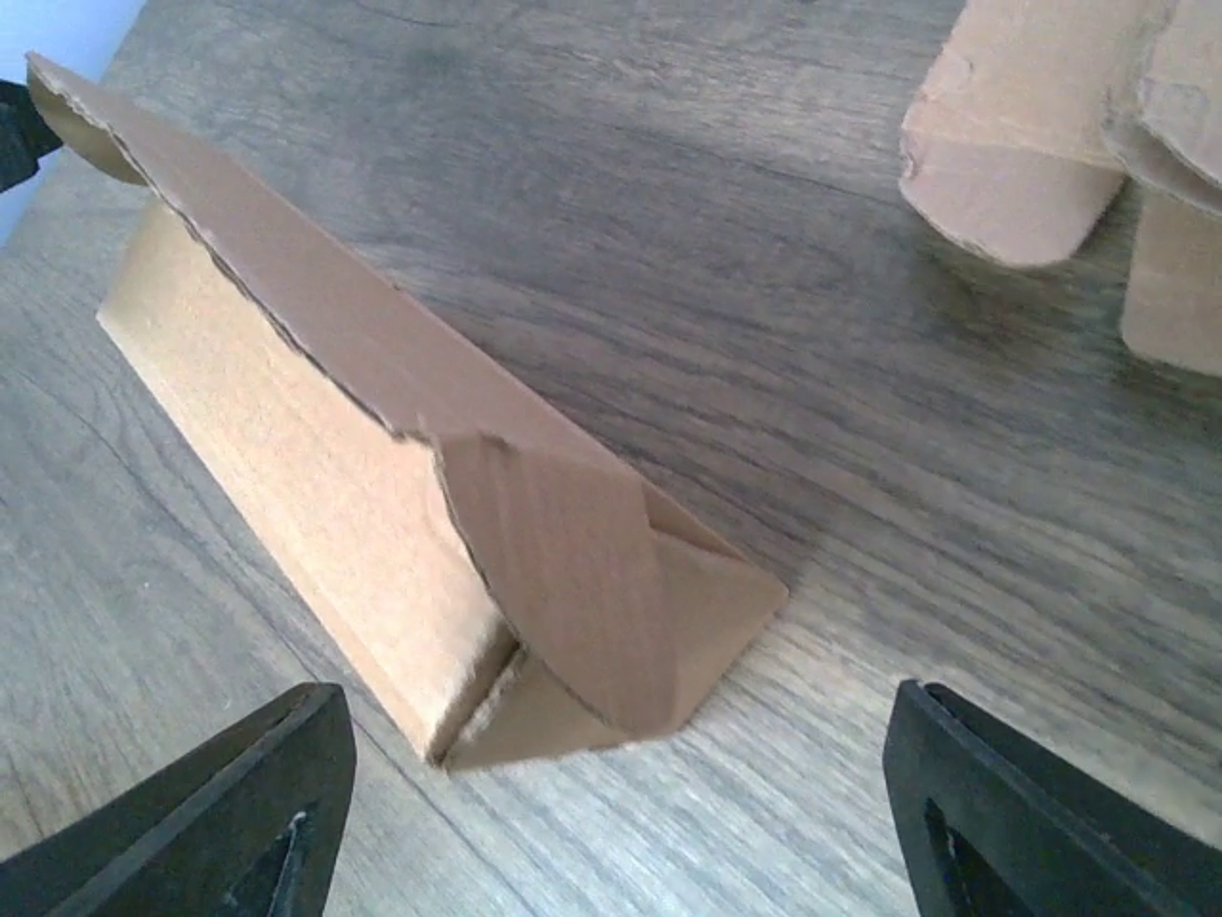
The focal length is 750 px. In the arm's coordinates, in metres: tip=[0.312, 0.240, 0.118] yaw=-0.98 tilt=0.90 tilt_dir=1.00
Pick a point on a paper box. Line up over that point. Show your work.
Paper box: pixel (527, 602)
Where the gripper would land: (619, 727)
Gap right in the picture ~ -0.002 m
Gap up in the picture ~ 0.012 m
Picture right, in the arm's axes = (cos(yaw), sin(yaw)) = (cos(-0.98), sin(-0.98)) = (0.557, -0.830)
Picture up, in the arm's axes = (-sin(yaw), cos(yaw)) = (0.830, 0.557)
Move = gap right * picture right + gap up * picture up = -0.002 * (0.557, -0.830) + 0.012 * (0.830, 0.557) = (0.009, 0.008) m
New position = tip + move = (0.312, 0.240) + (0.009, 0.008) = (0.321, 0.248) m
Distance to move = sqrt(0.009**2 + 0.008**2) = 0.012 m
Lined up before moving (within 0.02 m)? 0.012 < 0.02, so yes
